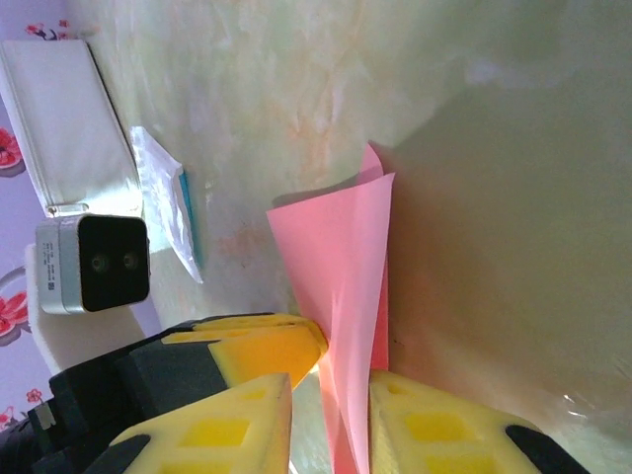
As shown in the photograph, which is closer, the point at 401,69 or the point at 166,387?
the point at 401,69

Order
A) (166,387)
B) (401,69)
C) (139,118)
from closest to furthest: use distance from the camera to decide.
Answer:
1. (401,69)
2. (166,387)
3. (139,118)

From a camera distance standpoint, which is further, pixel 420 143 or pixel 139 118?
pixel 139 118

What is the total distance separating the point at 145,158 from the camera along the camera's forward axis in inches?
12.65

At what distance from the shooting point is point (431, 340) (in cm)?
11.1

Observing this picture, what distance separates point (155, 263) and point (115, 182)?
0.429 ft

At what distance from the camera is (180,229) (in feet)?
0.996

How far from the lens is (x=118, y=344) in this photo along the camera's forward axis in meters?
0.179

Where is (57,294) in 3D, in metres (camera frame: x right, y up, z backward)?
(-0.111, -0.024, -0.162)

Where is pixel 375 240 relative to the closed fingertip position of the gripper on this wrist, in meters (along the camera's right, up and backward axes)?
(0.015, 0.036, -0.022)

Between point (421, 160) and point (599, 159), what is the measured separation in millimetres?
39

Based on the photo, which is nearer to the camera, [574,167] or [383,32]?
[574,167]

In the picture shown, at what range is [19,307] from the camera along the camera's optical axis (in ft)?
2.012

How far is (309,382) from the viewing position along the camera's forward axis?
19.4 cm

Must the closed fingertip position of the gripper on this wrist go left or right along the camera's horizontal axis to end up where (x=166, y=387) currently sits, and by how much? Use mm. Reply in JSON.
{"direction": "left", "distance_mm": 58}

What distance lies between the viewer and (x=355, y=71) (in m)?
0.106

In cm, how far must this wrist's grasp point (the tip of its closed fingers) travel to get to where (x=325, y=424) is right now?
11.2

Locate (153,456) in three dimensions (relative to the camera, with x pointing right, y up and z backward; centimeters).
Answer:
(-2.5, -3.3, -5.8)

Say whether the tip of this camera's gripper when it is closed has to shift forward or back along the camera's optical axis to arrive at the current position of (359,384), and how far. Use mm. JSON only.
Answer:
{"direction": "forward", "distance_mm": 29}

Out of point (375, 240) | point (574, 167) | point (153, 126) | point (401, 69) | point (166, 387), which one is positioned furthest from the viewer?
point (153, 126)

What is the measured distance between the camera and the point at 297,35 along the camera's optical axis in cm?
12.2

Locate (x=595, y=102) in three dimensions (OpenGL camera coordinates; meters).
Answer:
(0.046, 0.022, -0.063)

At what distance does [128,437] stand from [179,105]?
0.217m

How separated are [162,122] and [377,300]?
23.5cm

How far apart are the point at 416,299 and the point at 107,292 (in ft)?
0.450

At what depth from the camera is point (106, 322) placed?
17.9cm

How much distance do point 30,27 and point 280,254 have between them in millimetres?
649
